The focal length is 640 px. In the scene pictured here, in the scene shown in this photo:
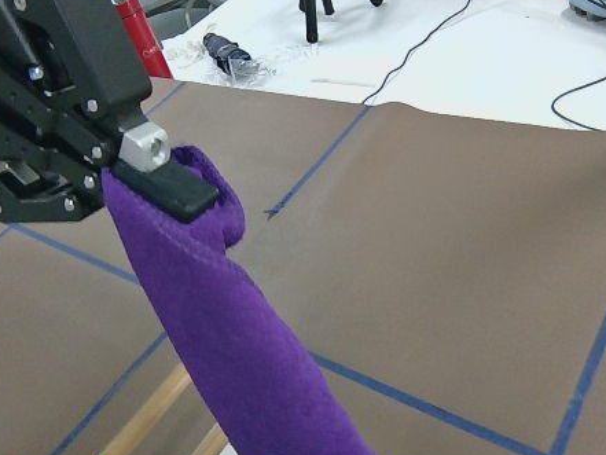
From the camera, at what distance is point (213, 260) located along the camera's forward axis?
0.756ft

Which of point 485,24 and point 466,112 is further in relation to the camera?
point 485,24

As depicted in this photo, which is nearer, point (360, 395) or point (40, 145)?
point (40, 145)

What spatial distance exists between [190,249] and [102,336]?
542 millimetres

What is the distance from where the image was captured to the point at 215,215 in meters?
0.239

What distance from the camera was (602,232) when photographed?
0.628 m

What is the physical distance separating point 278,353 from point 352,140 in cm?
64.6

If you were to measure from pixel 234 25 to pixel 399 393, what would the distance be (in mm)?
1184

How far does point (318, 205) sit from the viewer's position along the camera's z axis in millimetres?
782

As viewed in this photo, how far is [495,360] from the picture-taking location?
560mm

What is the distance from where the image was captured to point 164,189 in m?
0.237

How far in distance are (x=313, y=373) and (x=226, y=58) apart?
1148 millimetres

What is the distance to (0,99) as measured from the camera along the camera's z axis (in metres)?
0.264

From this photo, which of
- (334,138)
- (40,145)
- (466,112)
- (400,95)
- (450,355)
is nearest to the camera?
(40,145)

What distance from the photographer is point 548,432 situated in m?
0.503

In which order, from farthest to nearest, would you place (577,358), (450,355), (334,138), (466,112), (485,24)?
(485,24) → (466,112) → (334,138) → (450,355) → (577,358)

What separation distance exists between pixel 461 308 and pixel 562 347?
9.6 cm

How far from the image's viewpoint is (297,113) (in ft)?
3.135

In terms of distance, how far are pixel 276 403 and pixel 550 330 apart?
39.7 centimetres

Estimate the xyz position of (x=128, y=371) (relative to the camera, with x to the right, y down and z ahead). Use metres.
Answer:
(-0.184, 0.152, 0.672)

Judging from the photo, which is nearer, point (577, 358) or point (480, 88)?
point (577, 358)

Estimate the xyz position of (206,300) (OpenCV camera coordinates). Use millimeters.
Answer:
(-35, 27, 233)

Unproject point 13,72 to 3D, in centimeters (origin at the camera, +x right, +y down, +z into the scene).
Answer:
(-11.8, -6.3, 25.3)
